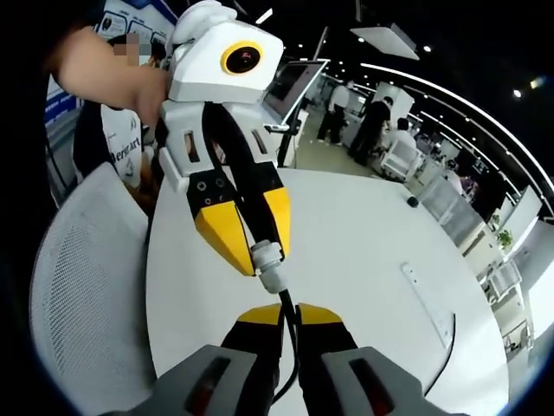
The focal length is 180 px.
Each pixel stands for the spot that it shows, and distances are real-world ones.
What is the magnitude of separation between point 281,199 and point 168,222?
1.001 feet

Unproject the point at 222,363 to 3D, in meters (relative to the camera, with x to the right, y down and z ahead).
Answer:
(-0.021, 0.049, 0.043)

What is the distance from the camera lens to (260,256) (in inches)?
4.22

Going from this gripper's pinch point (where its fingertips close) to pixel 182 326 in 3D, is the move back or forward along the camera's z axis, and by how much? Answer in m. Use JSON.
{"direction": "forward", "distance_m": 0.072}

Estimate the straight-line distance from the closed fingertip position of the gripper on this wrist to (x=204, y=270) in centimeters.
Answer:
20.5

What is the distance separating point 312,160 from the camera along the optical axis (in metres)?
2.581

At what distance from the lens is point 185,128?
0.325 ft

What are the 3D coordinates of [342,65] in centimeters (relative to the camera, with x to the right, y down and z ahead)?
(172.6, -444.9, 387.8)

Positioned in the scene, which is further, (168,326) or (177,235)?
(177,235)

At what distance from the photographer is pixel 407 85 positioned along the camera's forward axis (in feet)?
10.404

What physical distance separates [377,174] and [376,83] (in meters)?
3.324

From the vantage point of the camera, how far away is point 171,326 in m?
0.190

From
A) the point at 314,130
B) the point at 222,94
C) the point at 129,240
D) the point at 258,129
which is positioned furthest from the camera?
the point at 314,130

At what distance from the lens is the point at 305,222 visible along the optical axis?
1.433ft

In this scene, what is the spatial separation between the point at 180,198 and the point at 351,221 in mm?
448

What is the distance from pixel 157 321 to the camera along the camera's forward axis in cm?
18.6

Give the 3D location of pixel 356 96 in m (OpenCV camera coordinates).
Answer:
(1.897, -3.129, 3.822)

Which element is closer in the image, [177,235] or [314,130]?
[177,235]

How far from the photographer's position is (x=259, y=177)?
0.123m

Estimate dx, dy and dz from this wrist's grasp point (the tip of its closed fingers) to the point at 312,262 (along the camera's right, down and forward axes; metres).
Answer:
(0.053, 0.031, 0.228)

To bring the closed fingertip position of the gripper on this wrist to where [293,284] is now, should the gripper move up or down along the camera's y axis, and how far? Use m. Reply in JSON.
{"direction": "down", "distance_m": 0.059}

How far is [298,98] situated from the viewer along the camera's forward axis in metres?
0.434

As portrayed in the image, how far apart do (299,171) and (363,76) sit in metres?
5.481

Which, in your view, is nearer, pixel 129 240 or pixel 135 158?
pixel 129 240

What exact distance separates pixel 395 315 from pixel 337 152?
11.076 ft

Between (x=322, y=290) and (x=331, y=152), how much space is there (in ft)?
10.543

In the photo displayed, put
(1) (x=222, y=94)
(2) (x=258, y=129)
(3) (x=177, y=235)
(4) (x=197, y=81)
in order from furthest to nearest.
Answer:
1. (3) (x=177, y=235)
2. (2) (x=258, y=129)
3. (1) (x=222, y=94)
4. (4) (x=197, y=81)
